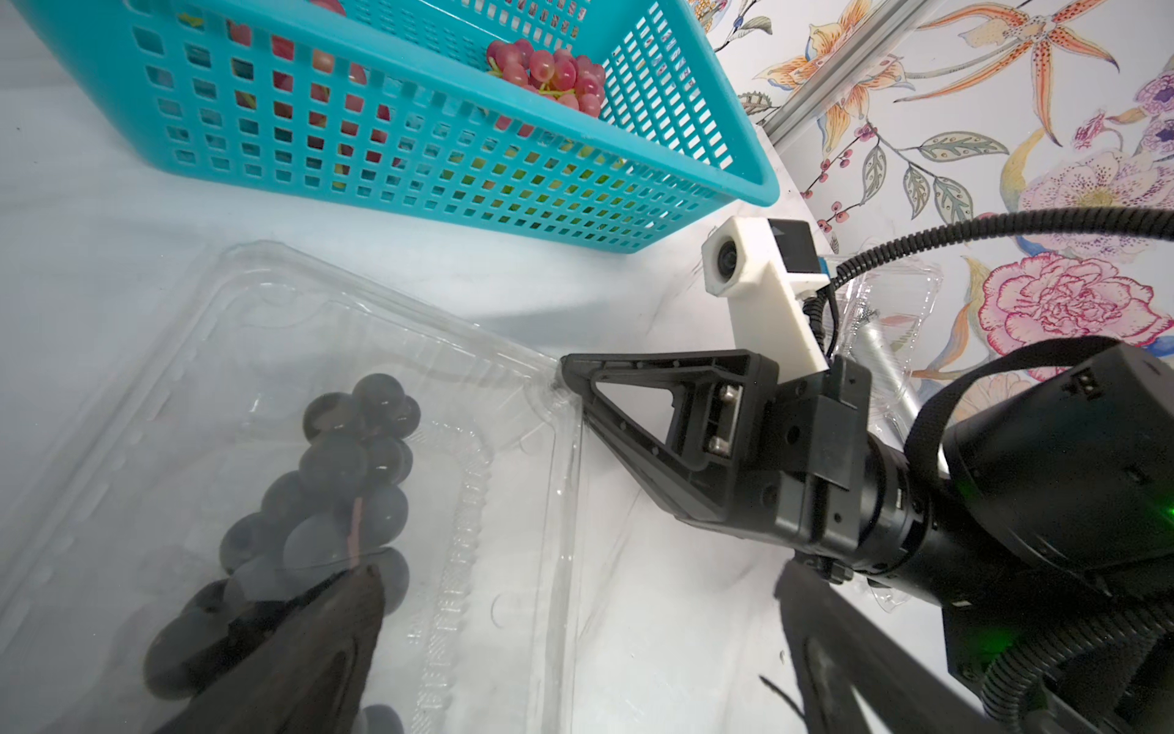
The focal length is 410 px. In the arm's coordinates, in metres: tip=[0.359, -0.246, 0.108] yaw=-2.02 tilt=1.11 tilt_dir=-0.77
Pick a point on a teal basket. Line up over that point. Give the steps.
Teal basket: pixel (445, 190)
Spot straight below the gripper: (454, 606)
Error right in the image ≈ -0.044 m
Error up in the image ≈ 0.169 m
Image right, in the arm's axes = (cos(yaw), sin(yaw)) = (cos(-2.02), sin(-2.02)) = (-0.434, -0.901)
Image up, in the arm's axes = (-sin(yaw), cos(yaw)) = (0.901, -0.434)
Move = error right × image right + error up × image up = -0.044 × (-0.434, -0.901) + 0.169 × (0.901, -0.434) = (0.171, -0.034) m
Target = tip + move = (0.359, -0.246) + (0.171, -0.034) = (0.530, -0.280) m
Length of the move = √(0.171² + (-0.034)²) = 0.174 m
Lined up before the move (within 0.02 m)? 0.174 ≥ 0.02, so no
